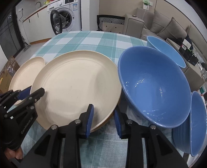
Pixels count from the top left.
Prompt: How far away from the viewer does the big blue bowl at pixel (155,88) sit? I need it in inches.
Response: 6.5 inches.

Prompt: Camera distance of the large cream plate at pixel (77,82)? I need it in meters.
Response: 0.169 meters.

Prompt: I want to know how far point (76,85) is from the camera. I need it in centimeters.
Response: 16.6 centimeters.

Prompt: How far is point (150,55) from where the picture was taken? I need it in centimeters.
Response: 14.8 centimeters.

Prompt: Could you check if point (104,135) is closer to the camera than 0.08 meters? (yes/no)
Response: No.

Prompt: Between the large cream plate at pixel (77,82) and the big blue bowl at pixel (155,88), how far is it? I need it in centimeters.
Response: 18.4 centimeters.

